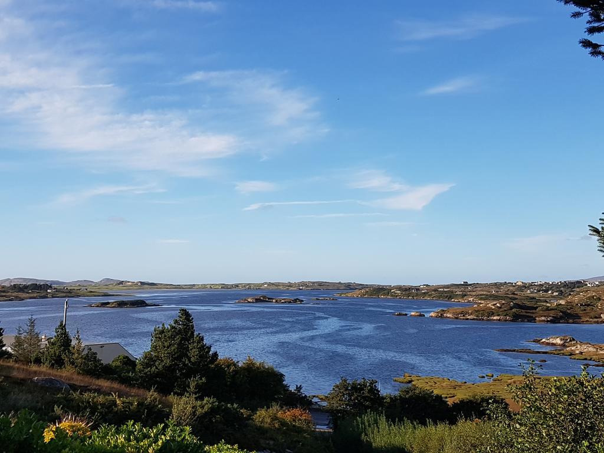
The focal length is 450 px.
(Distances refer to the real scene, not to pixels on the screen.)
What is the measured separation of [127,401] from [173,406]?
2.85 m

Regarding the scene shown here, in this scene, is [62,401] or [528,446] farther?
[62,401]

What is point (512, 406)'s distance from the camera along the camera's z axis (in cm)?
4828

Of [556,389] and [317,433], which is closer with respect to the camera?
[556,389]

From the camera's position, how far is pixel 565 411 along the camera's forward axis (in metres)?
10.3

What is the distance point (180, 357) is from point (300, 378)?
114 feet

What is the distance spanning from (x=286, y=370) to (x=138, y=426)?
66264mm

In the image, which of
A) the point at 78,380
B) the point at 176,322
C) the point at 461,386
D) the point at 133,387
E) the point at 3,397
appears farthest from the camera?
the point at 461,386

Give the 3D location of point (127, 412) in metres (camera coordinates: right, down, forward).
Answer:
(-7.13, 7.58, 18.44)

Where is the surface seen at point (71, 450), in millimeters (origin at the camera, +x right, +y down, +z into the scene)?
(-3194, 3104, 6258)

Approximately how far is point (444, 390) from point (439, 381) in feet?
26.3

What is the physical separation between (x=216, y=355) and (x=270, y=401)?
673 centimetres

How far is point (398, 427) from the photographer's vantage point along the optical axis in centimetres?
2689

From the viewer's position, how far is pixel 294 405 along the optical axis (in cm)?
4484

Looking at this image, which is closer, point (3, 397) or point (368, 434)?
point (3, 397)

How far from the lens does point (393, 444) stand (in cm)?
2462

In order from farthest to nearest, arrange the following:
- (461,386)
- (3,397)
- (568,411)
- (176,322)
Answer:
(461,386) → (176,322) → (3,397) → (568,411)

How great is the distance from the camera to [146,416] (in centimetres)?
1931

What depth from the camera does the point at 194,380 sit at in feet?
109

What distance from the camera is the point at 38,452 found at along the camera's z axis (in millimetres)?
6328

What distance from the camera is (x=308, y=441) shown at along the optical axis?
25.0 metres

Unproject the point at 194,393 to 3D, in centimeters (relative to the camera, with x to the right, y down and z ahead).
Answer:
(-770, 1198, 3253)

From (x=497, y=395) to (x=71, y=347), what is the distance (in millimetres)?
44118
